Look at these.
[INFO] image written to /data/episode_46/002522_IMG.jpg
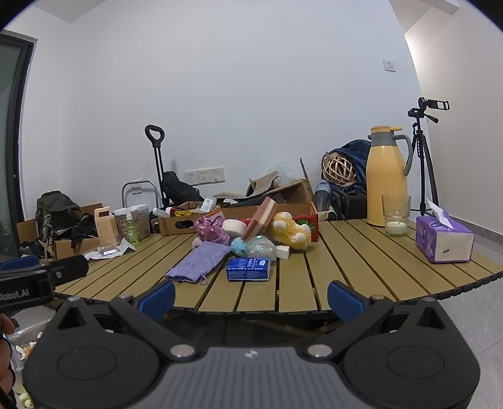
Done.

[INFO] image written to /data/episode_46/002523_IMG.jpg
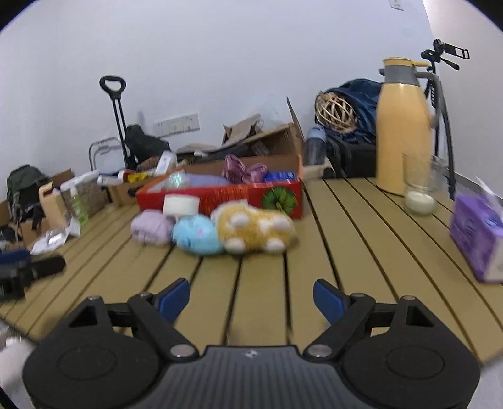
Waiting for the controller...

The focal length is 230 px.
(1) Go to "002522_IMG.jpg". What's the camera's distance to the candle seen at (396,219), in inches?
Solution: 20.7
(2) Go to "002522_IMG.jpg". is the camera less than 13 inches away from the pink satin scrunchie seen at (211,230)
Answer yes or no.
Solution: No
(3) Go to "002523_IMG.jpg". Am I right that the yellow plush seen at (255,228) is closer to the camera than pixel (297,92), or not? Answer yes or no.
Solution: Yes
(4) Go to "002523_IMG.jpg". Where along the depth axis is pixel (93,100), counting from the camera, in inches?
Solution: 39.5
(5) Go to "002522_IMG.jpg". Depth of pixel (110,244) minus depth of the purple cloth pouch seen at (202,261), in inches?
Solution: 11.1
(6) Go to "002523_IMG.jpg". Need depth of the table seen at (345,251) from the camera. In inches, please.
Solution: 11.5
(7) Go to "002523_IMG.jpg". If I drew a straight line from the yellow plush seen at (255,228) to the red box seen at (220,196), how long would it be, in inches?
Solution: 5.0
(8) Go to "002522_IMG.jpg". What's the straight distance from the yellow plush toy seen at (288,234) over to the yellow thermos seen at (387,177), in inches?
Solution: 14.5
